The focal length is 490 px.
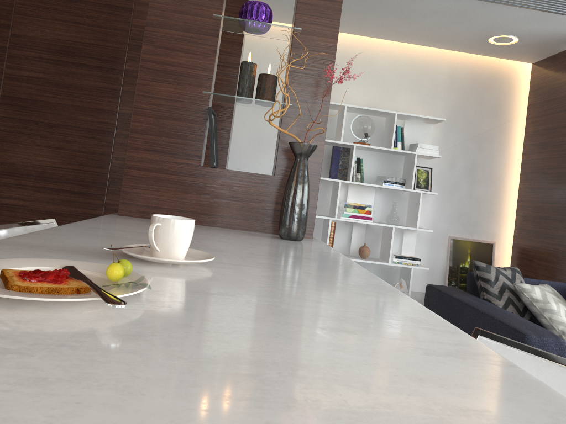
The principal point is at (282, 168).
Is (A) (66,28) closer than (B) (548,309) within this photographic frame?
No

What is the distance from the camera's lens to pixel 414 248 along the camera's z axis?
489 cm

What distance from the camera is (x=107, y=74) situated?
3015 millimetres

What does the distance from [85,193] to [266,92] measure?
166 centimetres

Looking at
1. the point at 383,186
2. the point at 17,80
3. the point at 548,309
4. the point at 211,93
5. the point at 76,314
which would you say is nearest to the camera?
the point at 76,314

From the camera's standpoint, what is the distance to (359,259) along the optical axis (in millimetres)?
4561

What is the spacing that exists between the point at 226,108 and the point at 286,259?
6.62ft

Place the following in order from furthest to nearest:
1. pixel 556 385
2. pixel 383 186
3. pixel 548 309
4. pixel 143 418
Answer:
1. pixel 383 186
2. pixel 548 309
3. pixel 556 385
4. pixel 143 418

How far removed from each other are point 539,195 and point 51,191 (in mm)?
4145

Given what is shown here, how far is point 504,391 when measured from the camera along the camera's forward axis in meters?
0.47

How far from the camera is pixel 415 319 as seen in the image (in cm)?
73

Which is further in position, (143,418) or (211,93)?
(211,93)

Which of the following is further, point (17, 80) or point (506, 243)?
point (506, 243)

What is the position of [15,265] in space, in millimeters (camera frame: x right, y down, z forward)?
(-371, 135, 677)

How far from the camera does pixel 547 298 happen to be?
2508 millimetres

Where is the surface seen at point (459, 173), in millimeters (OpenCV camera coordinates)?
(1809, 47, 5003)

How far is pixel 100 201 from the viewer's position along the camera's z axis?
9.79 ft

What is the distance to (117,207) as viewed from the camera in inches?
118

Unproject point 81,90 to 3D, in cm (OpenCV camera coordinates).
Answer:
(-124, -48, 299)

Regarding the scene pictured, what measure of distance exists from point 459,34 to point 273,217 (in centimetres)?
339

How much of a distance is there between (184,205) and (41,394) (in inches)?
58.1

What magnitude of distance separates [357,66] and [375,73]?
195 millimetres

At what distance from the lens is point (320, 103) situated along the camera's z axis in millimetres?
1871
